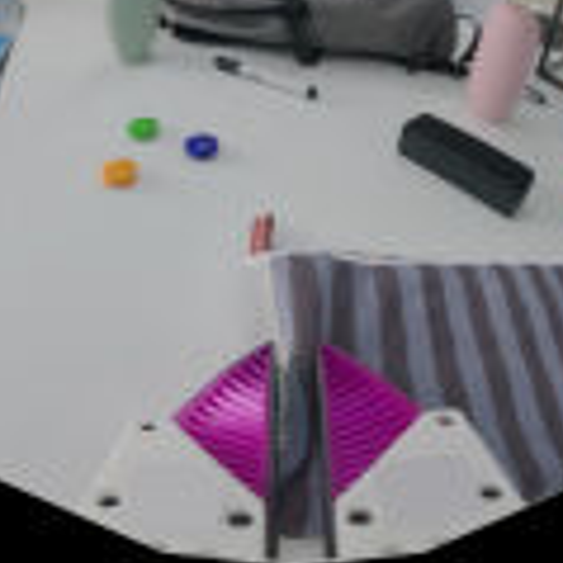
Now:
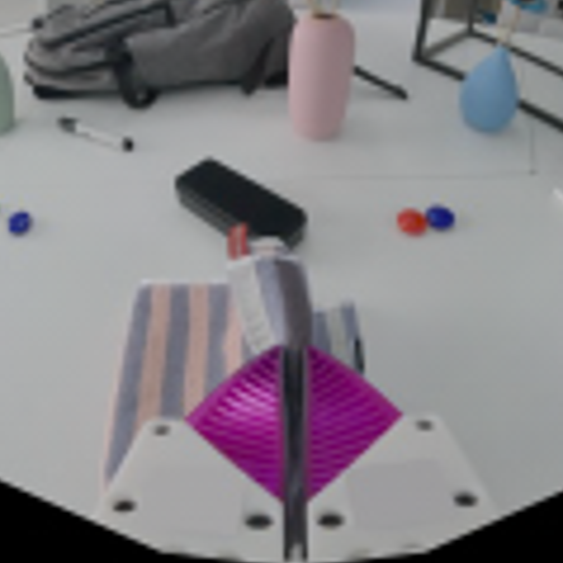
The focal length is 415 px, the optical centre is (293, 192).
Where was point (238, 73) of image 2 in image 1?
[408, 51]
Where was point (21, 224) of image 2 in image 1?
[201, 149]
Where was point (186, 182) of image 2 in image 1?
[416, 130]
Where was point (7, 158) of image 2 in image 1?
[152, 86]
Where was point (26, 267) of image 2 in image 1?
[221, 194]
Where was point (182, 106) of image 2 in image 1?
[350, 71]
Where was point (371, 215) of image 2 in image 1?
[561, 190]
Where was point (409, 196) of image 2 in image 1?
out of view
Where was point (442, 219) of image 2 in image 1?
out of view
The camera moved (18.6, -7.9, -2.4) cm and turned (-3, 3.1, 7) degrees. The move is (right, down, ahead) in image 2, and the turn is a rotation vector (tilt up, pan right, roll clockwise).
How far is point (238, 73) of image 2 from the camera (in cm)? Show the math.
Match in image 1: (408, 51)
Lens distortion: too large to triangulate
Depth ≈ 58.8 cm
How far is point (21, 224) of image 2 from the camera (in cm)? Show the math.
Match in image 1: (201, 149)
Lens distortion: too large to triangulate
Depth ≈ 36.3 cm
